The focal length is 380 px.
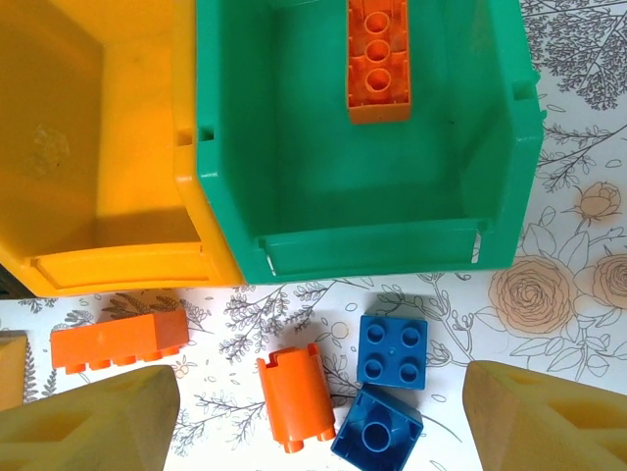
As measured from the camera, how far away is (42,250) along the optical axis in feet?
0.651

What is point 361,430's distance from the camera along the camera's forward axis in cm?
17.7

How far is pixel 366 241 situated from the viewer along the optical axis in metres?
0.164

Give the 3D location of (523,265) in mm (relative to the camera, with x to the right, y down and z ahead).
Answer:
(103, 15, 189)

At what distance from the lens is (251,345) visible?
0.697 ft

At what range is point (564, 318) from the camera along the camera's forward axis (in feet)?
0.599

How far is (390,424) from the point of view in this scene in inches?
6.99

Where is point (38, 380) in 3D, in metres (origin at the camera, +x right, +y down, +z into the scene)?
(-0.174, 0.091, 0.237)

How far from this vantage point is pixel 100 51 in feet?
0.812

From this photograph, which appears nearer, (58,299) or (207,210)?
(207,210)

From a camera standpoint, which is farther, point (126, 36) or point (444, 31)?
point (126, 36)

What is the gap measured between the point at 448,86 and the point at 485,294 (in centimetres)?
11.2

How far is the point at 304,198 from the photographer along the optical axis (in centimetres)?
21.3

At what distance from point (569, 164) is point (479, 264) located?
3.12 inches

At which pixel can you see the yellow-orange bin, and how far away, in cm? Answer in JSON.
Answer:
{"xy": [119, 268], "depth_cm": 18.9}

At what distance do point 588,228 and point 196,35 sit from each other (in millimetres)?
200

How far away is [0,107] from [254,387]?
0.187 meters

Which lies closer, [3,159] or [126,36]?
[3,159]
